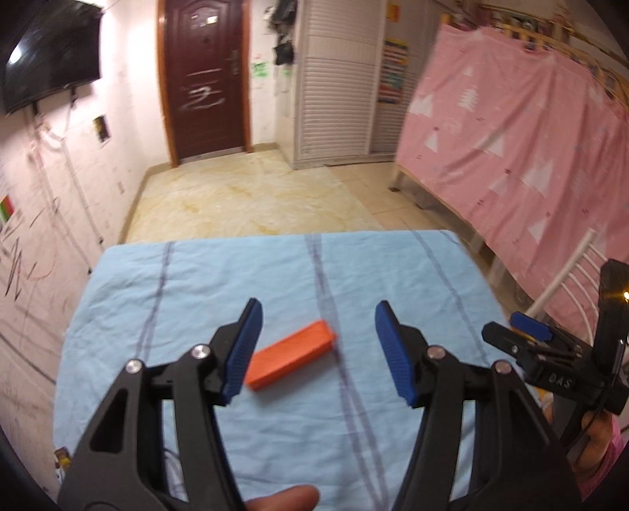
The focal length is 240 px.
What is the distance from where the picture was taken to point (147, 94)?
1510mm

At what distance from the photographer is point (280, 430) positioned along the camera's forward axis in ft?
0.52

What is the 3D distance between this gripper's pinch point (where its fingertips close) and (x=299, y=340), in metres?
0.09

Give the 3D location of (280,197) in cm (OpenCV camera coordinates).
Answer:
(-28.1, -38.5, 178.8)

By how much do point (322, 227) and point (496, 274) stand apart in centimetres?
115.0

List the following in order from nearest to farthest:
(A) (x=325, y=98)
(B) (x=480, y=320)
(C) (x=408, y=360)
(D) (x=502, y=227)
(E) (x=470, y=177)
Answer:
1. (C) (x=408, y=360)
2. (B) (x=480, y=320)
3. (D) (x=502, y=227)
4. (E) (x=470, y=177)
5. (A) (x=325, y=98)

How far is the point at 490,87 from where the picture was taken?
94.9 cm

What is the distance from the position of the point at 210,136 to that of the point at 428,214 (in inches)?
87.32

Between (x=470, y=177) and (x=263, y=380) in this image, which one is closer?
(x=263, y=380)

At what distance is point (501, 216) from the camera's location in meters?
1.09

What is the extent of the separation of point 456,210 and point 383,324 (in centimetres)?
157.4

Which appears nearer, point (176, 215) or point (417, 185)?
point (176, 215)

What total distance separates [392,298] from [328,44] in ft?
6.65

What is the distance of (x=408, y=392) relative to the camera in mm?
64

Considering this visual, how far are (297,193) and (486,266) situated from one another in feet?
4.86

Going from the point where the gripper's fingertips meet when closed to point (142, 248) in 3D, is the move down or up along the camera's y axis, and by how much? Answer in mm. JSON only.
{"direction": "up", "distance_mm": 35}

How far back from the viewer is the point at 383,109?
6.723 ft

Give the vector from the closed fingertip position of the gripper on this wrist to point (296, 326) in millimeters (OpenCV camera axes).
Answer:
(-22, 45, 108)

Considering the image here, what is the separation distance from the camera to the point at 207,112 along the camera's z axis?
1966mm

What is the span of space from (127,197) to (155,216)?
336 millimetres

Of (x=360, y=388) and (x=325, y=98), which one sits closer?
(x=360, y=388)

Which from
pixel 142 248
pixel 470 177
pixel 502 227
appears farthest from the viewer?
pixel 470 177

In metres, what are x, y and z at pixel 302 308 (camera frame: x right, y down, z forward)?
(-0.017, 0.065, 0.255)

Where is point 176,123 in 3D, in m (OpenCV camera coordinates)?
(-1.415, -1.254, 1.883)

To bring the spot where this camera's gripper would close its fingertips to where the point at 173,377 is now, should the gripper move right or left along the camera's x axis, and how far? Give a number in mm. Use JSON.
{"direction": "left", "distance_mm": 46}

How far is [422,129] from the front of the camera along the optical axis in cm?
148.1

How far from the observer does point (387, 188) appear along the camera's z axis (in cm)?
200.1
